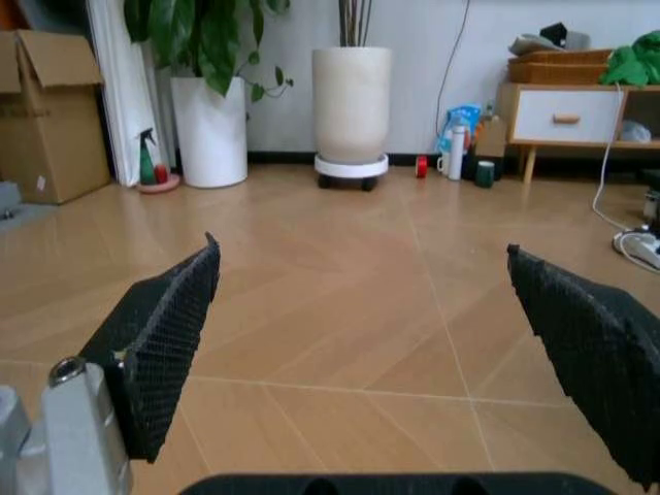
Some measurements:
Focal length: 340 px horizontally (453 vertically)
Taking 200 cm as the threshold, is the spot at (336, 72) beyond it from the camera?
No.
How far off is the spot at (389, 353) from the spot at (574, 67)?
163.4 cm.
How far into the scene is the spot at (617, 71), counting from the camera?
164.7 cm.
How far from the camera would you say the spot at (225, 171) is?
174.6 cm.
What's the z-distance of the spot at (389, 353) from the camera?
74.1 cm.
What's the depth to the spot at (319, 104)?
162.6 cm.
